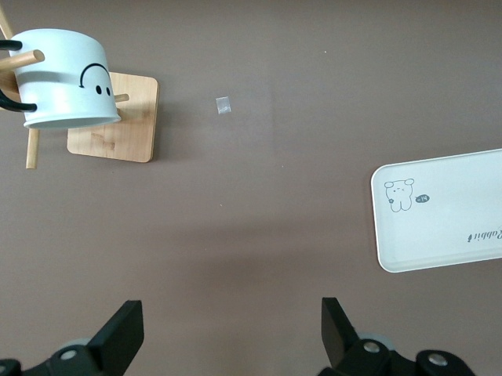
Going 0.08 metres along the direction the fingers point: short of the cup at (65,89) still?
Yep
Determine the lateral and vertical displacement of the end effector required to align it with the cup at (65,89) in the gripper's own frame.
0.175 metres left / 0.150 metres up
